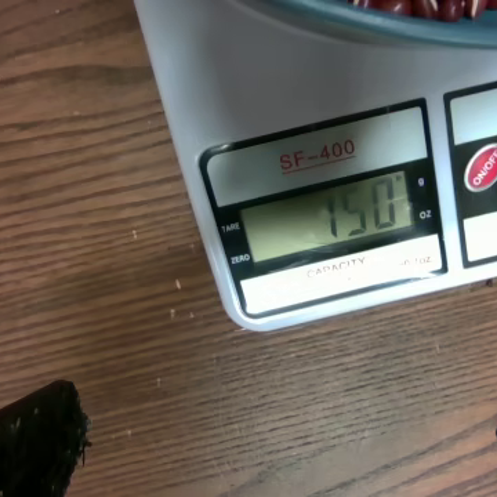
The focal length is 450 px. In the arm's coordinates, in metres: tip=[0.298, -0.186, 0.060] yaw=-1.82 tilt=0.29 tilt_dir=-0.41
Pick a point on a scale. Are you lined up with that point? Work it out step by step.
Scale: pixel (407, 171)
Going straight down, the gripper lands at: (292, 324)
Gap right in the image ≈ 0.033 m
Gap up in the image ≈ 0.051 m
Image right, in the arm's axes = (cos(yaw), sin(yaw)) = (cos(-1.82), sin(-1.82)) = (-0.247, -0.969)
Image up, in the arm's axes = (-sin(yaw), cos(yaw)) = (0.969, -0.247)
Move = gap right × image right + gap up × image up = 0.033 × (-0.247, -0.969) + 0.051 × (0.969, -0.247) = (0.041, -0.045) m
Goal = tip + move = (0.298, -0.186) + (0.041, -0.045) = (0.339, -0.231) m
Length of the move = √(0.041² + (-0.045)²) = 0.061 m
Lined up (within 0.02 m)? 0.061 ≥ 0.02, so no
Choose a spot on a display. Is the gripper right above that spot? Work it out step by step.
Display: pixel (352, 211)
Going straight down, the gripper lands at: (292, 324)
Gap right in the image ≈ 0.017 m
Gap up in the image ≈ 0.037 m
Image right, in the arm's axes = (cos(yaw), sin(yaw)) = (cos(-1.82), sin(-1.82)) = (-0.247, -0.969)
Image up, in the arm's axes = (-sin(yaw), cos(yaw)) = (0.969, -0.247)
Move = gap right × image right + gap up × image up = 0.017 × (-0.247, -0.969) + 0.037 × (0.969, -0.247) = (0.032, -0.026) m
Goal = tip + move = (0.298, -0.186) + (0.032, -0.026) = (0.330, -0.212) m
Length of the move = √(0.032² + (-0.026)²) = 0.041 m
Lined up (within 0.02 m)? 0.041 ≥ 0.02, so no
